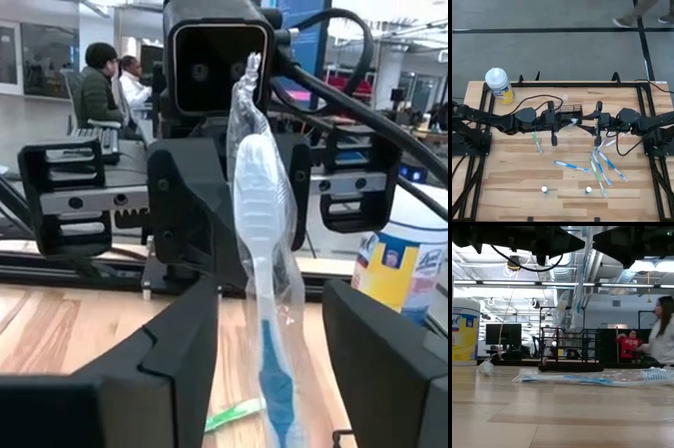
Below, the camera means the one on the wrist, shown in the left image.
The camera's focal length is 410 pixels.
[request] In the wrist camera image, what side-to-side and up-down translation aligns the tool tip with the toothbrush located at (x=262, y=237) (inches)?
[reply] Left 0.1 inches, then up 0.6 inches.
